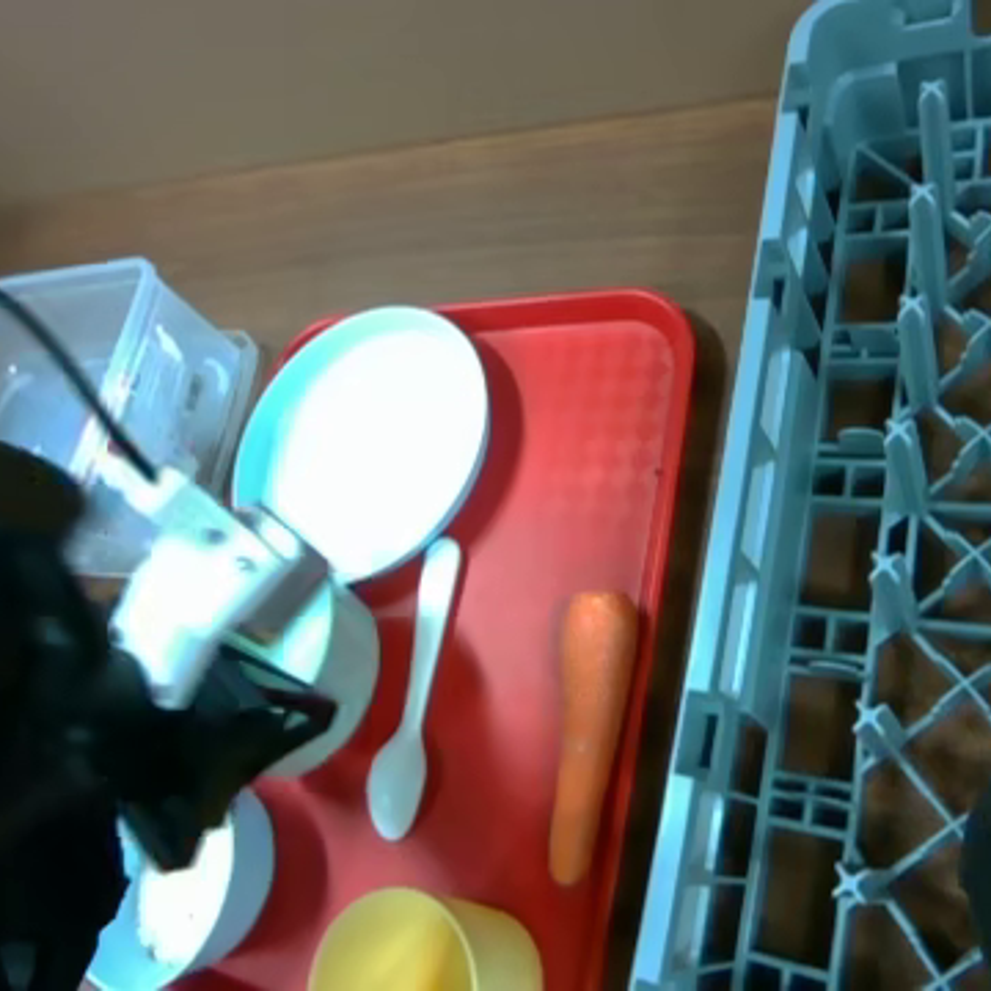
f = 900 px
- Distance of the orange carrot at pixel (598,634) from the gripper fingertips?
A) 5.9 inches
B) 25.9 inches
C) 12.4 inches
- C
